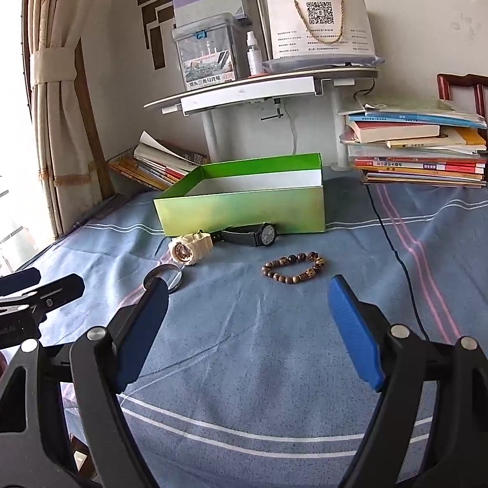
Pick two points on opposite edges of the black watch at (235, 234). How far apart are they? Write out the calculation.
Physical span ≈ 10.2 cm
Edges: (211, 234), (277, 234)
Apparent span = 277 − 211 = 66 px
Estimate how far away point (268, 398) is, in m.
0.165
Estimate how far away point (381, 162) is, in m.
0.471
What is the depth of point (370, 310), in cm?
8.4
